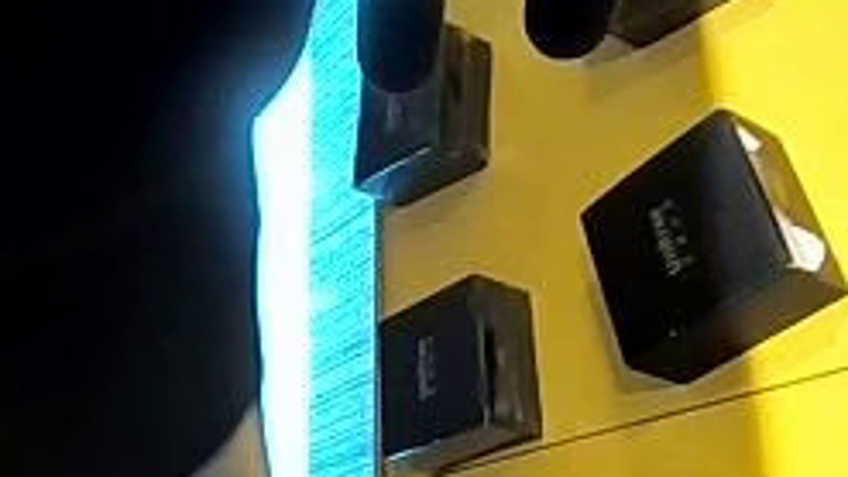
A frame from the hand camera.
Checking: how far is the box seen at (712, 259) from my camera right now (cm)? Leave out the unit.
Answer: 49.8
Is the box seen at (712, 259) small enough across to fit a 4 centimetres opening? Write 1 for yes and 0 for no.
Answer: 0
